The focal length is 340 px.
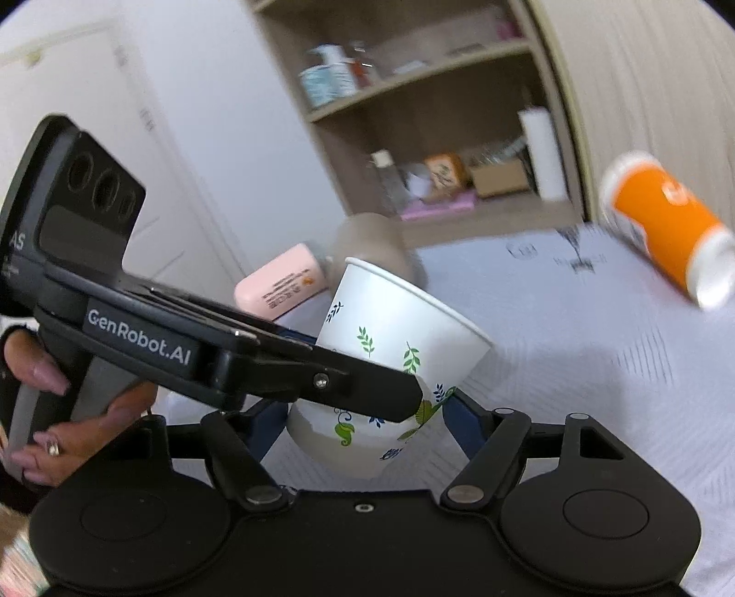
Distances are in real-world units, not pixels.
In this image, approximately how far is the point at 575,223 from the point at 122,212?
2.005ft

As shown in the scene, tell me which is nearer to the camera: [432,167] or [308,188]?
[432,167]

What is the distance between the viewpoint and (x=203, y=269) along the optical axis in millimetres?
1321

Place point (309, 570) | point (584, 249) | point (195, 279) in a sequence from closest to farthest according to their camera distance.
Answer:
point (309, 570) → point (584, 249) → point (195, 279)

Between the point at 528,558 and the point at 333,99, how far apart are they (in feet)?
2.410

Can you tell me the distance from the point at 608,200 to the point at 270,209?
1.228 meters

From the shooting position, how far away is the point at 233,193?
1277 millimetres

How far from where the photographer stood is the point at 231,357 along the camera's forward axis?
75 millimetres

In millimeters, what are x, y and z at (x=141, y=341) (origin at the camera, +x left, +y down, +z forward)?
(55, 6, 72)

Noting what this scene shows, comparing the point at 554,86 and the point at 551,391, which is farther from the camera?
the point at 554,86

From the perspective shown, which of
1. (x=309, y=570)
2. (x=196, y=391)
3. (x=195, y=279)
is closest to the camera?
(x=309, y=570)

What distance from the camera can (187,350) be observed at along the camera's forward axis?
0.243ft

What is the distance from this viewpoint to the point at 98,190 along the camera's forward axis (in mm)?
117

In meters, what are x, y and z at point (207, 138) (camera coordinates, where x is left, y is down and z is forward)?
(0.622, -0.721, 1.138)

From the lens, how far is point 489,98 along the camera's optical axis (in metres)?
0.656

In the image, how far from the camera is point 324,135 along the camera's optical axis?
0.652m

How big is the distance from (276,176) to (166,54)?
779 mm

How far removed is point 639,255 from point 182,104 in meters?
1.521

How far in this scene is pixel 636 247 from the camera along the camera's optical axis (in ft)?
0.767

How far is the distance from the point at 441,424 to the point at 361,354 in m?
0.097

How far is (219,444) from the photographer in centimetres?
7.3

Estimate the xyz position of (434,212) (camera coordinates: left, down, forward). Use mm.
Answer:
(-157, -229, 707)

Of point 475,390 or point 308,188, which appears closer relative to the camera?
point 475,390
